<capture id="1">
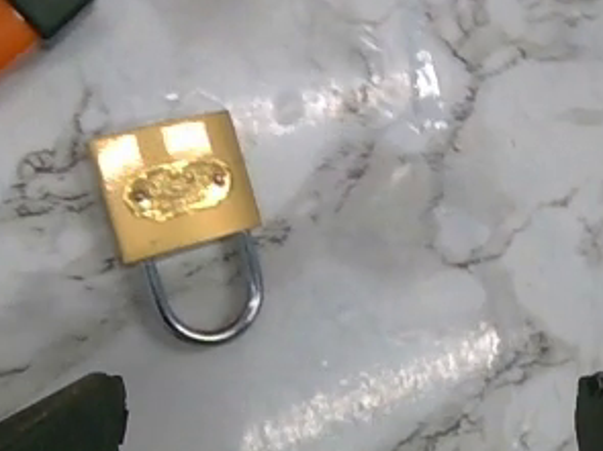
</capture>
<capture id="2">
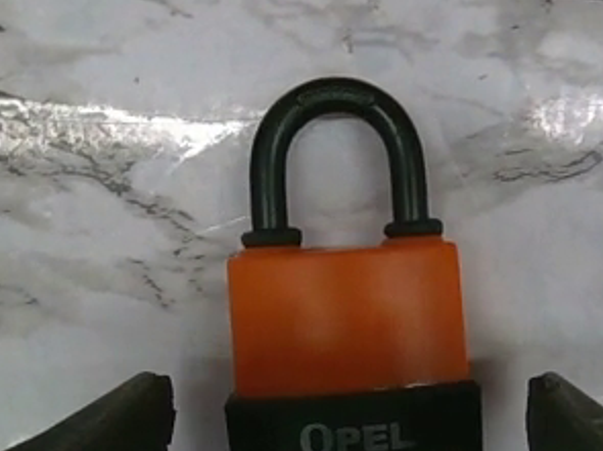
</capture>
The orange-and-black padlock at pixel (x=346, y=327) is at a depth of 14.5 cm.
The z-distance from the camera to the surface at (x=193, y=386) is 16.2 cm.
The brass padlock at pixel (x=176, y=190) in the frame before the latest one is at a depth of 20.1 cm.
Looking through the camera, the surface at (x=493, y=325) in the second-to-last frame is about 24.5 cm away.
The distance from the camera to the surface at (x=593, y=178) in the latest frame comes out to 15.4 cm.
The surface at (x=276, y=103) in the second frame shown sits 15.4 cm from the camera.
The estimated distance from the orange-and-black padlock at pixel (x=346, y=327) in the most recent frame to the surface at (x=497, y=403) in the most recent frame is 3.8 cm.
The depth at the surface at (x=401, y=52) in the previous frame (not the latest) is 24.0 cm.
